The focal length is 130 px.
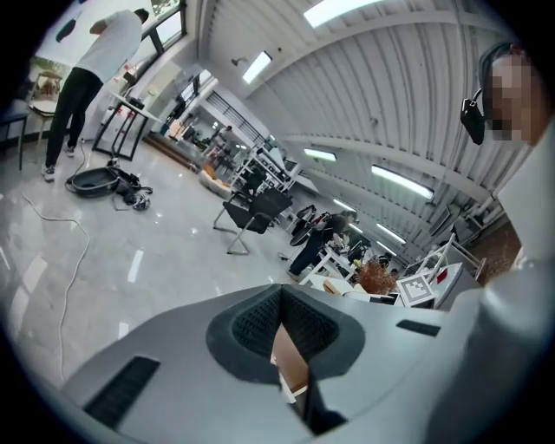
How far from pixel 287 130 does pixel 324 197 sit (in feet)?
10.178

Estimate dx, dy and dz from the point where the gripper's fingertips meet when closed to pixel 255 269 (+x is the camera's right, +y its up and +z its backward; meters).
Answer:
(-0.321, -0.591, -1.512)

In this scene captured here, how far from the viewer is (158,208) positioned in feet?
3.791

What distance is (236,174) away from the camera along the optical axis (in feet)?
12.989

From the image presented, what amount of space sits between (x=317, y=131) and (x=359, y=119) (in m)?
1.350

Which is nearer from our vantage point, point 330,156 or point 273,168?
point 330,156

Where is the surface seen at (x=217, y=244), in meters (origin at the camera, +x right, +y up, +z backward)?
(-0.758, -0.300, -1.495)

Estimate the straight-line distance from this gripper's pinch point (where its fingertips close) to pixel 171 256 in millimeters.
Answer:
1204

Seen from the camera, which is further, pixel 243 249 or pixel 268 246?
pixel 268 246

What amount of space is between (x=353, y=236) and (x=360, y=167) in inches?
124.03

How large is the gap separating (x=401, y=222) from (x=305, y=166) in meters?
4.116

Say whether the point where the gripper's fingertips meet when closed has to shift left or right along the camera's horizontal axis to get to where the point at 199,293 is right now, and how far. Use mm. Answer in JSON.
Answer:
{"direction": "left", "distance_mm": 602}

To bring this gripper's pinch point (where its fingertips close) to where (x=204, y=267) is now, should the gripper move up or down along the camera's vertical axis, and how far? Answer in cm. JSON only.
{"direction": "down", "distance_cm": 38.4}

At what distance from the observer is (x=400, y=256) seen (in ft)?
13.371

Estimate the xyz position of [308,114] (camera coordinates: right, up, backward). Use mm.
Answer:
(673, 2470, -2581)

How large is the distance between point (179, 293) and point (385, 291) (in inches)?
47.22

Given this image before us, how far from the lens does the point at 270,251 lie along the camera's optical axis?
99.37 inches

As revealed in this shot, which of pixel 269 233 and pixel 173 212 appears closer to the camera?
pixel 173 212

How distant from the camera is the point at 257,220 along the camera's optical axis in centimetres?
177.0

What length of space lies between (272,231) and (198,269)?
3007mm

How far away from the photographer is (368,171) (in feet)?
9.398

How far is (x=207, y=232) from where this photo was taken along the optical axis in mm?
1544

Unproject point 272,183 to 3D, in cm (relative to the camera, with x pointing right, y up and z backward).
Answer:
(-26.2, 137.2, -487.1)

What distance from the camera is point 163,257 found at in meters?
0.804

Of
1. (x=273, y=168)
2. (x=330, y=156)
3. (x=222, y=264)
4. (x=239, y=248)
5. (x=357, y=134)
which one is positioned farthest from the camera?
(x=273, y=168)

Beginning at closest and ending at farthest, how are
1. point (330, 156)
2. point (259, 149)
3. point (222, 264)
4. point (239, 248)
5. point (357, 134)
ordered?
1. point (222, 264)
2. point (239, 248)
3. point (357, 134)
4. point (330, 156)
5. point (259, 149)

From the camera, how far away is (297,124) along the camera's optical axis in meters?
3.221
